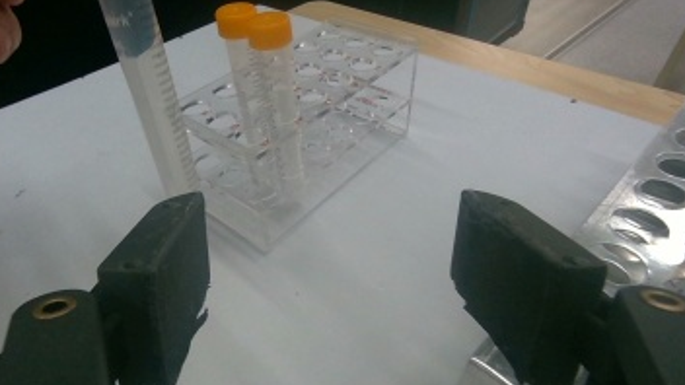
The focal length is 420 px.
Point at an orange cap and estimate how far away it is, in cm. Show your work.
Position in the image: (269, 26)
Edges: (248, 31), (290, 31)
Size in the image = 290 - 248 = 42 px
Actual size ≈ 2.0 cm
Depth = focal length * actual size / size in the image = 420 * 2.0 / 42 = 20.0 cm
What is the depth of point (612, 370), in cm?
6.2
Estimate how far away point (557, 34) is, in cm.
202.0
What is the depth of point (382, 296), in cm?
22.9
